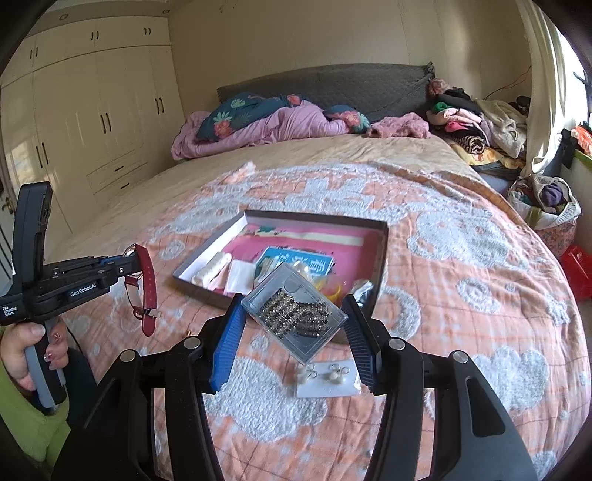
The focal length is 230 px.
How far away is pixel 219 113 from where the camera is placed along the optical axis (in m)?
1.354

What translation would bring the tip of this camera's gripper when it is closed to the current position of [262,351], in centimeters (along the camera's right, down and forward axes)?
(-3.8, 9.1, 11.5)

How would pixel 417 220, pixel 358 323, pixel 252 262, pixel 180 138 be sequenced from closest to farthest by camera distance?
pixel 358 323 < pixel 252 262 < pixel 417 220 < pixel 180 138

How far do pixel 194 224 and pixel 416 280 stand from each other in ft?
1.691

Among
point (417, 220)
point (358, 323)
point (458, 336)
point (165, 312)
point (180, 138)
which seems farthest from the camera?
point (180, 138)

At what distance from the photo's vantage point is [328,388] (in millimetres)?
194

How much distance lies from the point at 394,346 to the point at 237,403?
0.208 meters

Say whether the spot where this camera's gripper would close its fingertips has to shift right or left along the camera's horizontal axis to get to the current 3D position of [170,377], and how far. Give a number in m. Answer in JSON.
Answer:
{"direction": "left", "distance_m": 0.040}

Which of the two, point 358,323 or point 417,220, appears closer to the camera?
point 358,323

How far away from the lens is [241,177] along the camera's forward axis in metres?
0.825

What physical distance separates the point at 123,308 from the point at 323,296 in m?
0.411

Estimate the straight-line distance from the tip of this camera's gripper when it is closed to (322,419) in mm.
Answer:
146

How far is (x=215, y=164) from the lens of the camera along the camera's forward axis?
3.879 feet

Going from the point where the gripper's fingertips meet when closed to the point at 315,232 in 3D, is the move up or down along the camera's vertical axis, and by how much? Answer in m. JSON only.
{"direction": "up", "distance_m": 0.055}

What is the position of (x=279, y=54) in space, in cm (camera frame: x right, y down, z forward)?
(-14.6, -190.6, 171.8)

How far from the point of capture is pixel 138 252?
0.623ft

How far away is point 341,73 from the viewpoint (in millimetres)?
1563

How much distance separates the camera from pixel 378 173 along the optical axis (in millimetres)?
681

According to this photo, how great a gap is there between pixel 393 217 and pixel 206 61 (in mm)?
2855

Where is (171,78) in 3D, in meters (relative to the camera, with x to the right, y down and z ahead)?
(-1.575, -2.112, 2.029)

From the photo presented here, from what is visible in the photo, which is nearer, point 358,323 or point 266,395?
point 358,323

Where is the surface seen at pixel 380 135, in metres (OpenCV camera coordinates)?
(0.520, -0.649, 1.198)

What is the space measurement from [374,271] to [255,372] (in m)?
0.219

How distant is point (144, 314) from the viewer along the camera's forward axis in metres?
0.153

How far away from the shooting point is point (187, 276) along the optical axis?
13.94 inches

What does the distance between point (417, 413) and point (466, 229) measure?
46.8 centimetres
